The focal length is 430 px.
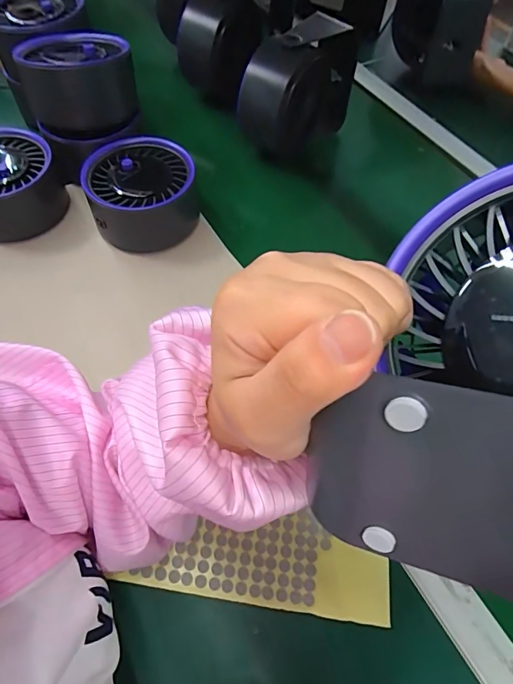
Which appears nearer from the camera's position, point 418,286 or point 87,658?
point 418,286

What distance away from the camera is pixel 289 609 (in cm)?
35.1

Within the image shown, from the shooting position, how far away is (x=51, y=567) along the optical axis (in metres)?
0.239

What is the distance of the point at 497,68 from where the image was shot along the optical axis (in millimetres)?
767

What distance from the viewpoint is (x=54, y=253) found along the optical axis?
0.579 meters

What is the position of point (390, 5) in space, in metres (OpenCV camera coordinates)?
(0.274, -0.688, 0.914)

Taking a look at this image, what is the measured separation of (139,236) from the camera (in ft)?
1.797

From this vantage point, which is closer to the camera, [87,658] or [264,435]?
[264,435]

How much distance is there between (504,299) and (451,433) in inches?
3.47

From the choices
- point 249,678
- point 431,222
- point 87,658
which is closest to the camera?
point 431,222

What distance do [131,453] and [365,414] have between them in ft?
0.592

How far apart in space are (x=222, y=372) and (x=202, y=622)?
0.303 metres

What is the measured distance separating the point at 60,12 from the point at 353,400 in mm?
780

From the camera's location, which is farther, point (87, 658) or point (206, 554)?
point (206, 554)

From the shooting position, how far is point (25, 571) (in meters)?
0.223

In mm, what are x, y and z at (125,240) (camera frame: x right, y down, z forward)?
(-171, -132, 557)

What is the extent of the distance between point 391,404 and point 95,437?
0.744 feet

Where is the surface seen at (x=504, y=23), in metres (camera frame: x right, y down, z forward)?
(0.519, -0.668, 0.946)

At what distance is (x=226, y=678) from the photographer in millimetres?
327

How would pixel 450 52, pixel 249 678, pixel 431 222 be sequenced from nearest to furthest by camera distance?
pixel 431 222 → pixel 249 678 → pixel 450 52

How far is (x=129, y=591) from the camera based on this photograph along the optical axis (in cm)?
35.1

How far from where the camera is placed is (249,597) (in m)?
0.355

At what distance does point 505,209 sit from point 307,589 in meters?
0.326
